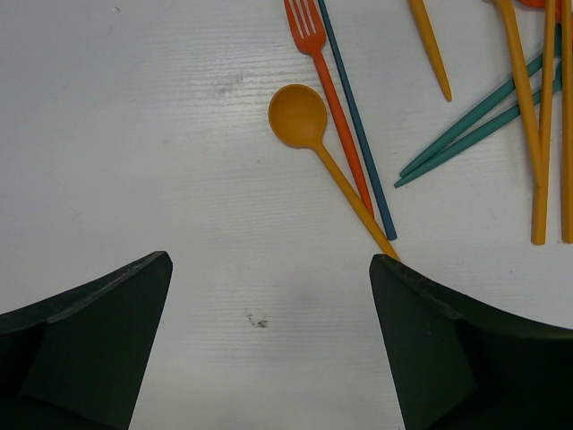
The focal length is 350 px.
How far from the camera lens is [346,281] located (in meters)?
0.27

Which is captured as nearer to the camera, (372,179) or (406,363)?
(406,363)

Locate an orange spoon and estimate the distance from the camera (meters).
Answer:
(297, 117), 0.251 meters

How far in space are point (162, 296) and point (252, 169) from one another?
146mm

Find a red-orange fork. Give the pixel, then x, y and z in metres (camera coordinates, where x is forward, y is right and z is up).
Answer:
(309,27), at (0.248, 0.019, 0.138)

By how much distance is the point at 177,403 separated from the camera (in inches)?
11.92

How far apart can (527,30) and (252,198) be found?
0.742 feet

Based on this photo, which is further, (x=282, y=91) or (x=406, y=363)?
(x=282, y=91)

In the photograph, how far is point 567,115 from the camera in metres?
0.24

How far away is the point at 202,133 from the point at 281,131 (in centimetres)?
6.3

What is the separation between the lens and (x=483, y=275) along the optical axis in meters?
0.26

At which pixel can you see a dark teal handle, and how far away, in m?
(357, 125), 0.255 m

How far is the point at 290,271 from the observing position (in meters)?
0.28

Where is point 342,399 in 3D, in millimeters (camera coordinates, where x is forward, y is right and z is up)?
(287, 49, -148)

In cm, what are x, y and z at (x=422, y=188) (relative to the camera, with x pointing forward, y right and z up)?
(25.9, 10.4, 2.4)

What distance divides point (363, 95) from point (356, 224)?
0.312 ft

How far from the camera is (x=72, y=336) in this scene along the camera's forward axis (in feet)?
0.27

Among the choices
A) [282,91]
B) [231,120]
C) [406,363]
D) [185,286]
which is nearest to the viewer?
[406,363]

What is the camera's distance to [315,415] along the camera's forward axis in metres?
0.29

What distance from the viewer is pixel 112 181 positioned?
0.28 metres
